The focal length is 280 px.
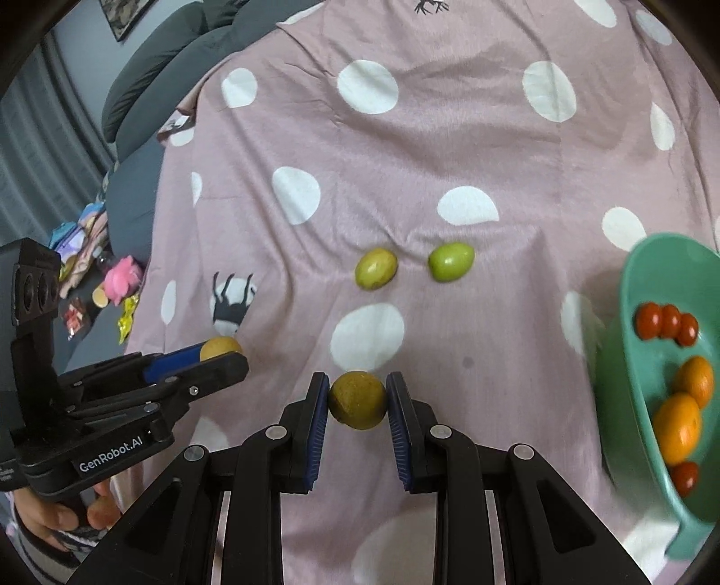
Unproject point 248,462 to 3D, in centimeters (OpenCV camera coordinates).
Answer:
(-3.0, 4.2, 6.2)

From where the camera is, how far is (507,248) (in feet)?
0.739

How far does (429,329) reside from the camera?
22.5 cm

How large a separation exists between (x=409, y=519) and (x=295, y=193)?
32.1 centimetres

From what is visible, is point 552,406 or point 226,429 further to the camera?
point 226,429

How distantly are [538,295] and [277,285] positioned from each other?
9.71 inches

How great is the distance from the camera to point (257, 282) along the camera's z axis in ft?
0.992

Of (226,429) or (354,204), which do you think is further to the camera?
(354,204)

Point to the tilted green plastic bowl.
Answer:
(639, 288)

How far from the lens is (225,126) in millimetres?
296

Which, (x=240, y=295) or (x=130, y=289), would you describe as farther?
(x=130, y=289)

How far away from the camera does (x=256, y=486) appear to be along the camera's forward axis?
54 mm

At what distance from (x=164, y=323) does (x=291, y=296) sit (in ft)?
0.833

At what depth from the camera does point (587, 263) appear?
0.198 m

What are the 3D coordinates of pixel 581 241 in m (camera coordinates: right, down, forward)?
(0.233, -0.069, 0.216)

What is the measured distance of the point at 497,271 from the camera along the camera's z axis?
0.741ft

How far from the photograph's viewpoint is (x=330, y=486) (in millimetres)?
162

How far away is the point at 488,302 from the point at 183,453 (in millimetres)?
228
